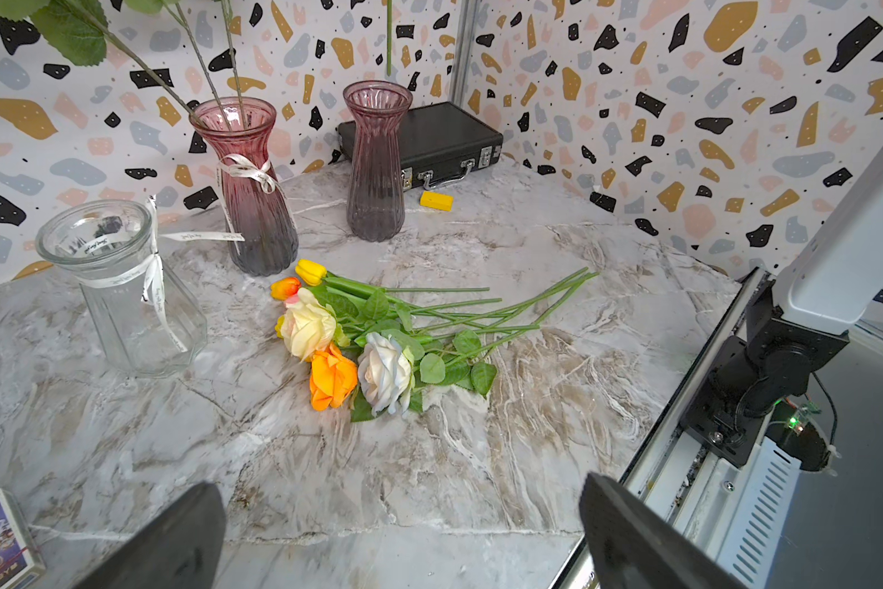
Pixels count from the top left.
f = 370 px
**If y increases upward from the bottom of the image, is the y of the orange bloom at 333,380 minus the y of the small yellow block at 433,200 negative or positive?**
Negative

**If a background remover erased everything farther away than the nearer of the small yellow block at 433,200 and the orange bloom, would the small yellow block at 433,200 be erased?**
Yes

